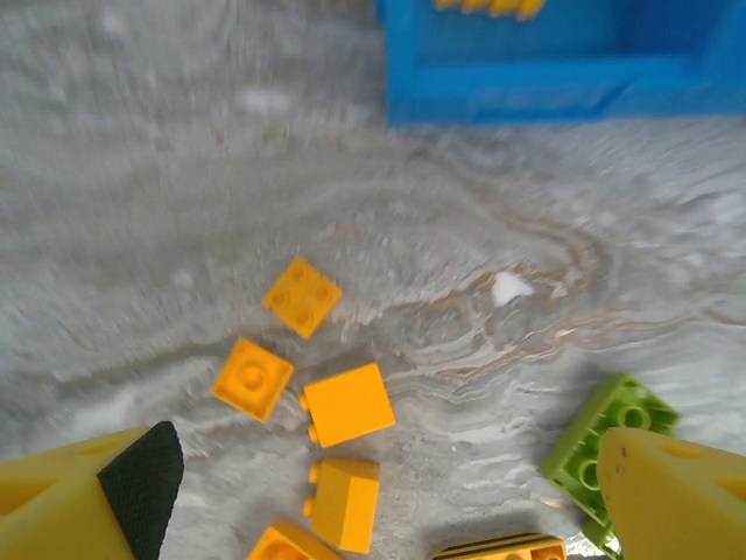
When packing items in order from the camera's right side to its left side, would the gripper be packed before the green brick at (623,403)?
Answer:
no
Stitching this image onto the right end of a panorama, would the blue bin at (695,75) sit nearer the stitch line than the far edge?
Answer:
no
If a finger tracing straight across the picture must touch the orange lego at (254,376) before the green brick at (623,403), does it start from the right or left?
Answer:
left
